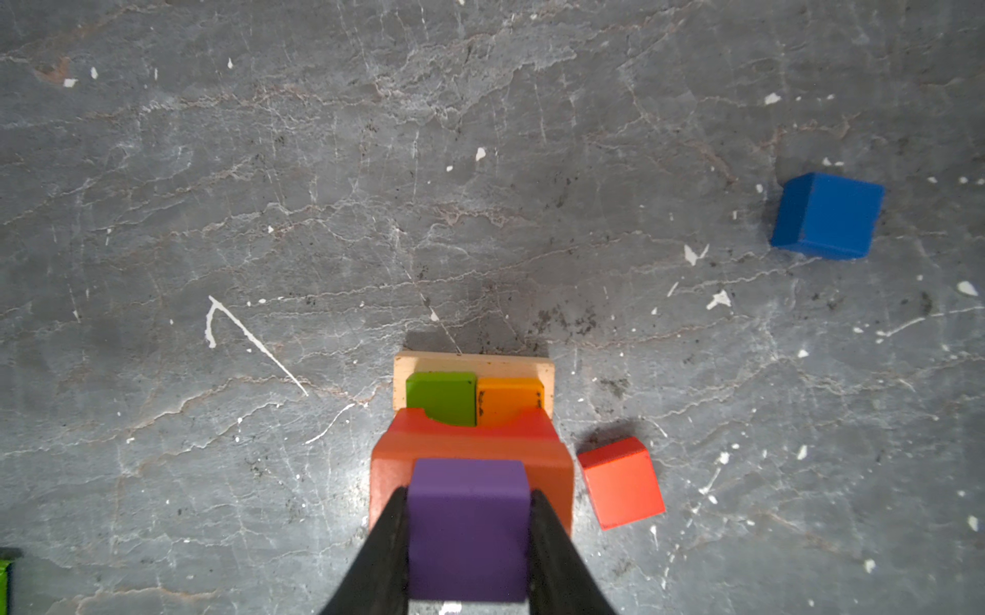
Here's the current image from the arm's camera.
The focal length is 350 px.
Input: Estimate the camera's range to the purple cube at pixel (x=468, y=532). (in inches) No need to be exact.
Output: 3 in
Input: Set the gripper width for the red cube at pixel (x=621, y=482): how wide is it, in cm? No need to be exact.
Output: 3 cm
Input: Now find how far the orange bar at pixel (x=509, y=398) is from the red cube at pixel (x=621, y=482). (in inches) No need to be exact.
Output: 3 in
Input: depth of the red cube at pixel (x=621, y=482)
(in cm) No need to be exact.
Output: 16 cm
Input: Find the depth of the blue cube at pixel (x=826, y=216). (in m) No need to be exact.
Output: 0.15 m
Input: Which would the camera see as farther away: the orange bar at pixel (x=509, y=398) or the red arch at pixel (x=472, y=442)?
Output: The orange bar
